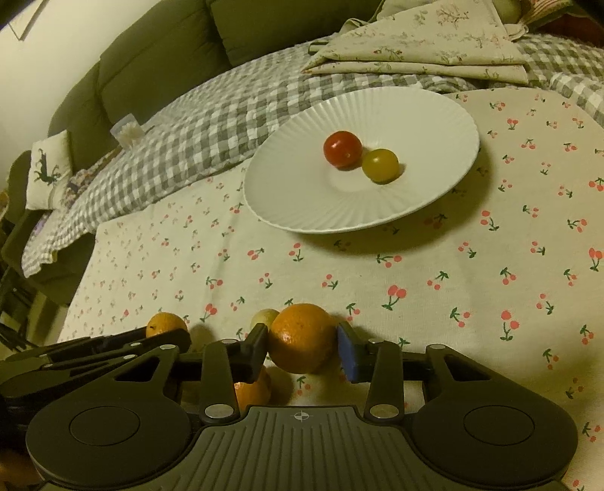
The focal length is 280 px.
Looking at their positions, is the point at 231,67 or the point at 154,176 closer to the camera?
the point at 154,176

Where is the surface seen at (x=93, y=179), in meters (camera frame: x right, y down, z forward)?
(-0.703, -0.272, 0.720)

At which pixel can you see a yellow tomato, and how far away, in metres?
[380, 165], 0.214 metres

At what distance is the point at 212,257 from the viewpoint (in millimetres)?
266

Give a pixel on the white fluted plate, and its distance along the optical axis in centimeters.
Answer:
(302, 203), 22.9 centimeters

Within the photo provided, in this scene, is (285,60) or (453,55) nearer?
(453,55)

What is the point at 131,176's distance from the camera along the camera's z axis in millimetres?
418

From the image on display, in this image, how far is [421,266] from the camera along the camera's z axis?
174mm

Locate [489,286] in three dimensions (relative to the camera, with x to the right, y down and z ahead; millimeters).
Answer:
(113, 15, 145)

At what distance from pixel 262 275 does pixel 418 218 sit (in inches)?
5.12

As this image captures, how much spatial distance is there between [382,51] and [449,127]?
160 mm

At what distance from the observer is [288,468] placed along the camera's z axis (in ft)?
0.134

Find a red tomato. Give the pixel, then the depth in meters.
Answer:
(342, 148), 0.238 meters

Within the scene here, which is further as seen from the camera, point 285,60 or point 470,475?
point 285,60

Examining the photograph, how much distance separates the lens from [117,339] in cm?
17.7

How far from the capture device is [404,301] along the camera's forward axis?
0.544 feet

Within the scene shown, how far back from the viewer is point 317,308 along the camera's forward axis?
5.53 inches

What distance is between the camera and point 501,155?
18.7 cm

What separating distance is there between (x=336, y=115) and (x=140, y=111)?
35.09 inches

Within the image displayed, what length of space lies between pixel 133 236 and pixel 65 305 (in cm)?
125.5
